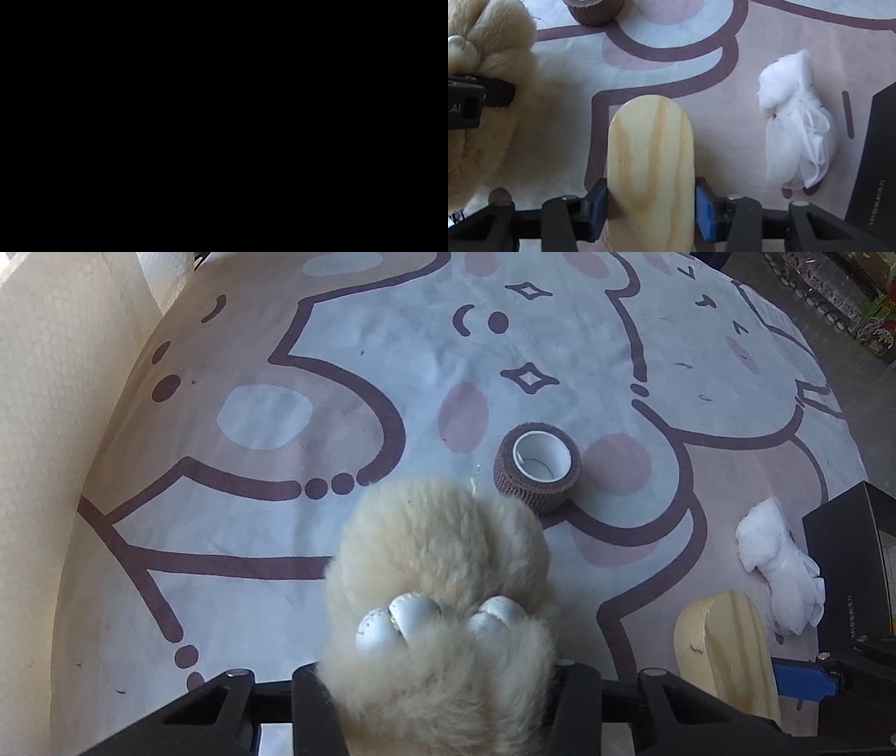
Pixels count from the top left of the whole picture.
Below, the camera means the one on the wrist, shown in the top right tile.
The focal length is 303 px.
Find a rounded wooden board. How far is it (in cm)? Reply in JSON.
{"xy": [650, 174], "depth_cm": 12.6}
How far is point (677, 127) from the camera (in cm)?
12.9
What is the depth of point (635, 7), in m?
0.209
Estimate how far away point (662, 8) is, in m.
0.212
